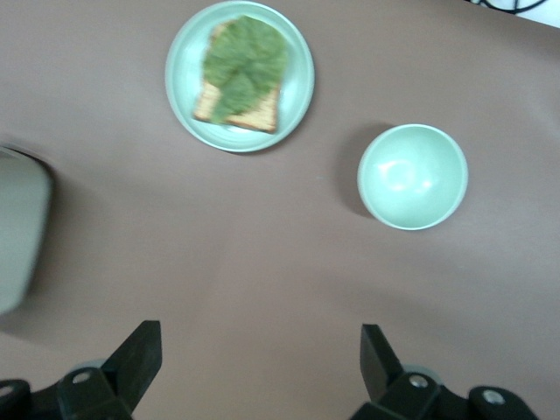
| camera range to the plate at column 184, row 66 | 46.8 centimeters |
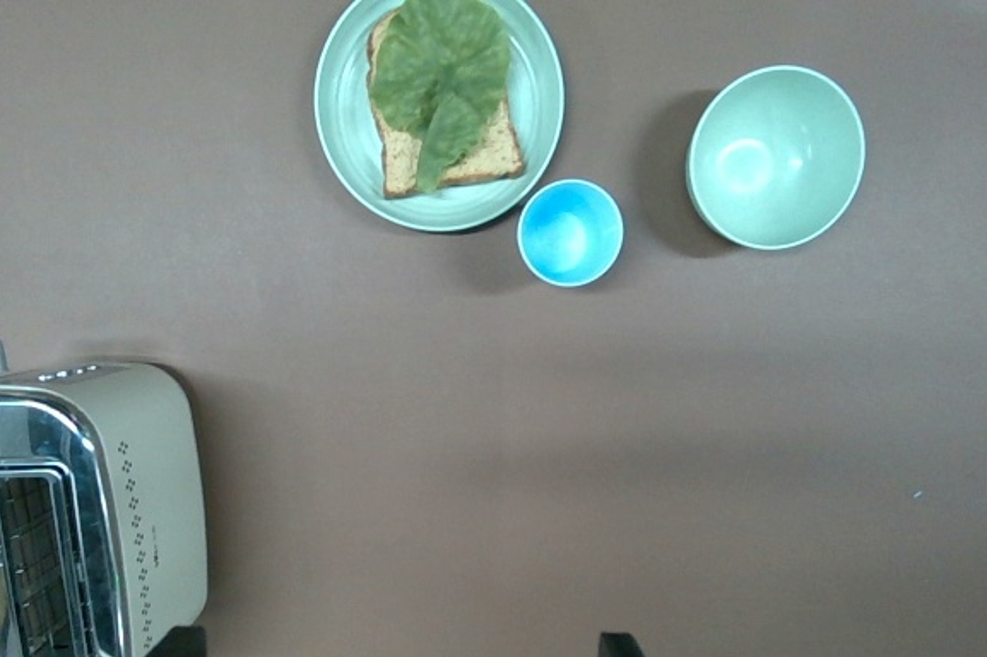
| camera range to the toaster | 42.0 centimeters |
